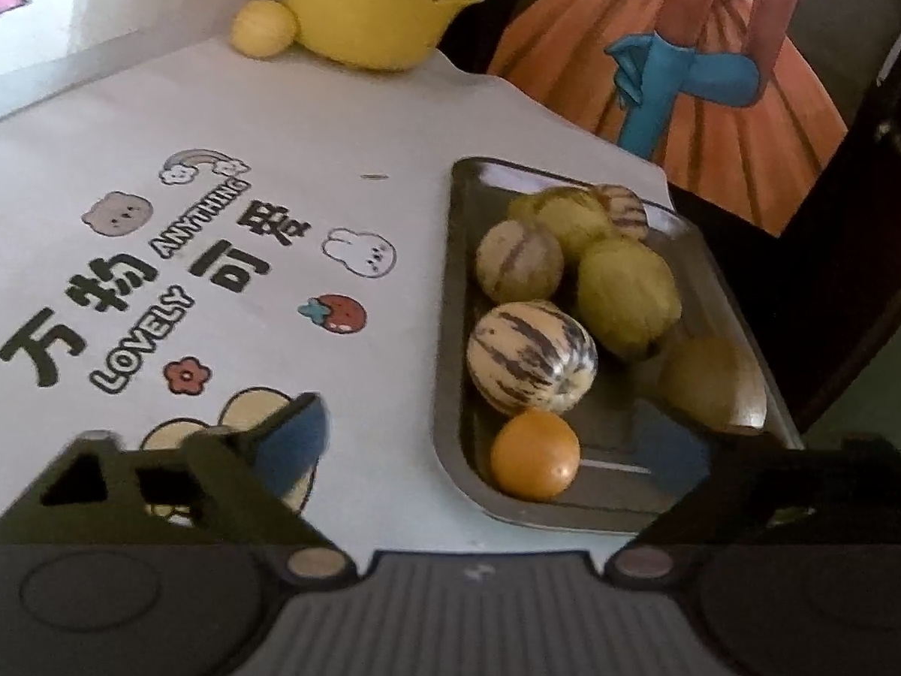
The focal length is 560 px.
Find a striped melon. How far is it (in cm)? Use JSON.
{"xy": [531, 357], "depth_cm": 21.1}
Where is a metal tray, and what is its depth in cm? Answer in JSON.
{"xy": [610, 496], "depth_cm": 21.5}
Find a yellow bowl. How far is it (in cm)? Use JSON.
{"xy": [356, 21], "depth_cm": 46.1}
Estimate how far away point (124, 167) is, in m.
0.27
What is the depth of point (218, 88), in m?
0.38
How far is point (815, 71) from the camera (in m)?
0.75
